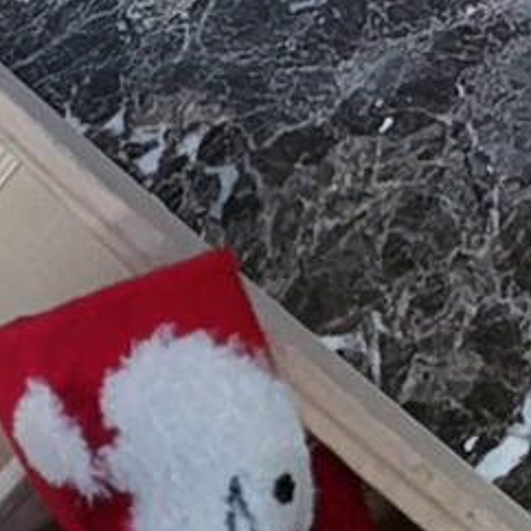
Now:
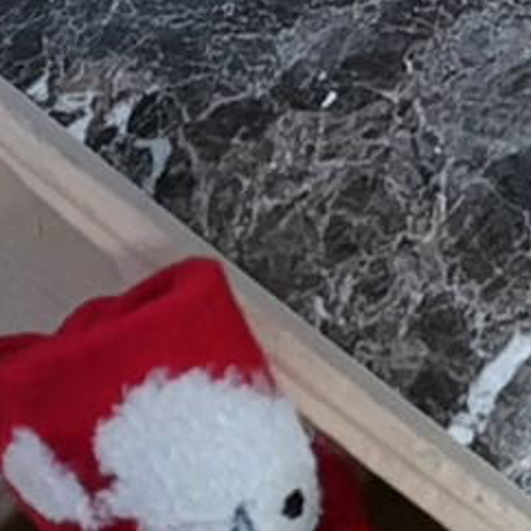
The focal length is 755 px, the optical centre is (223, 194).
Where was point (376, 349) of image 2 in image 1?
[432, 362]
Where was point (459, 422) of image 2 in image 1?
[514, 433]
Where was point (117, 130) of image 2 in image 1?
[187, 159]
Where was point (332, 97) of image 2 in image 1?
[388, 122]
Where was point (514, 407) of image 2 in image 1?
out of view
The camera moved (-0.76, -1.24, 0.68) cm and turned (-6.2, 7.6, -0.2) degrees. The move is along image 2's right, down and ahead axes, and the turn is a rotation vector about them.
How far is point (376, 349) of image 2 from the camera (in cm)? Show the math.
In image 1: (432, 362)
Lens distortion: too large to triangulate
Depth ≈ 13.6 cm
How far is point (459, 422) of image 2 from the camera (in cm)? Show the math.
In image 1: (514, 433)
Lens distortion: too large to triangulate
Depth ≈ 13.1 cm
